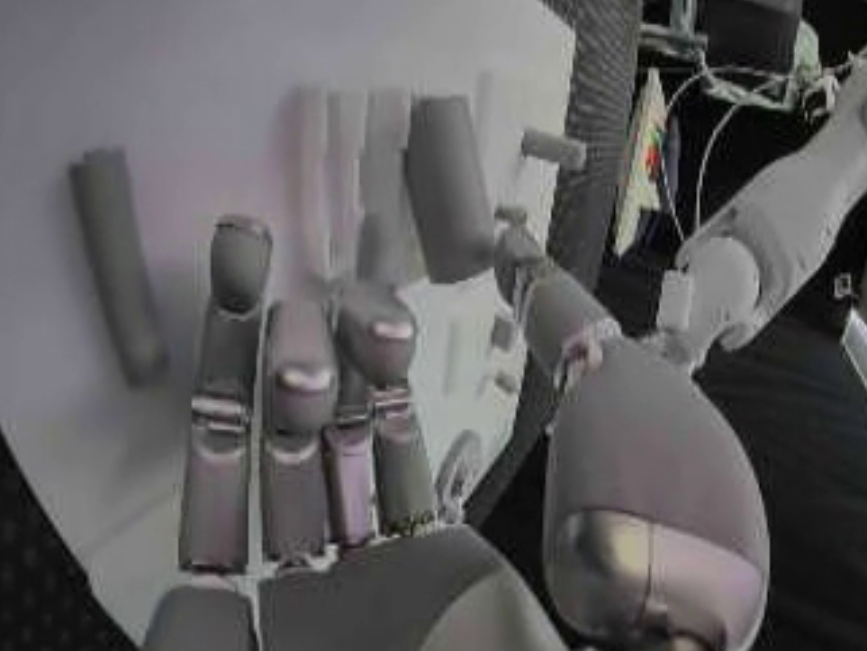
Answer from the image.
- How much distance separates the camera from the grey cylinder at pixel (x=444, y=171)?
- The depth is 13.9 centimetres.
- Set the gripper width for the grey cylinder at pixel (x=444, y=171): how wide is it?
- About 3.2 centimetres, judging by the image.
